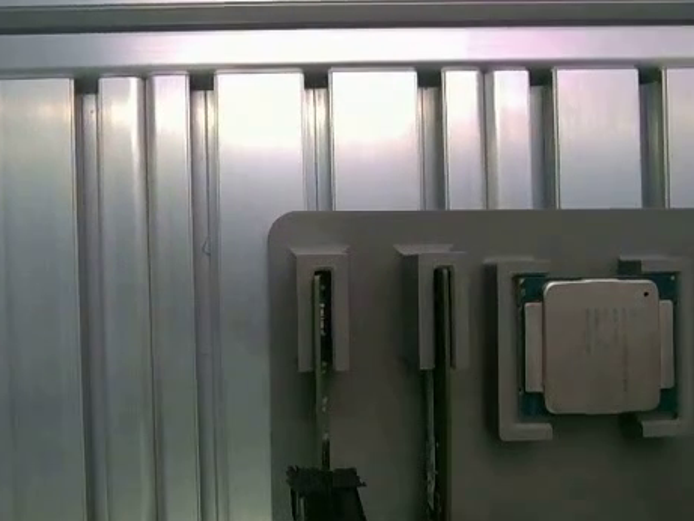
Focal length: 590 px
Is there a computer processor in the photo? Yes, a processor sits in a holder on the right.
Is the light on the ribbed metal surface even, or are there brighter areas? The light is uneven, with bright reflections near the top of the metal.
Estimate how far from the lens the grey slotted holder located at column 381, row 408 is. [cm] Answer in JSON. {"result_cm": 20.0}
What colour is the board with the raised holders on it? The board is grey.
